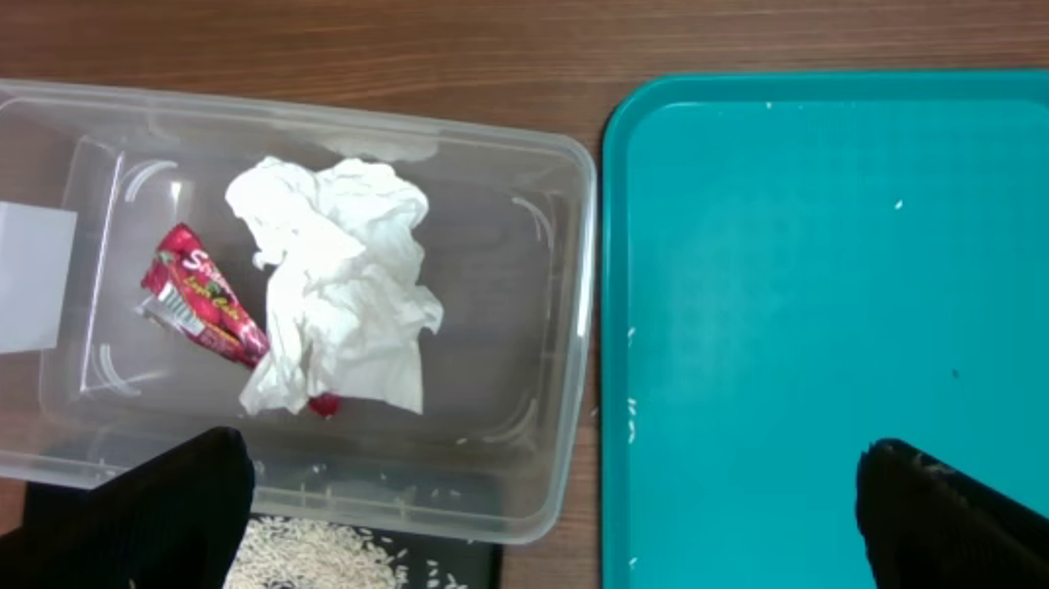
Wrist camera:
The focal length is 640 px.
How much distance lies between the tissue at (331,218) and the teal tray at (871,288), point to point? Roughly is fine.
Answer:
~317 mm.
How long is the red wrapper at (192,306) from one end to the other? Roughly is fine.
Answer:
~75 mm.
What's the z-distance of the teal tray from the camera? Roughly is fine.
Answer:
~380 mm.
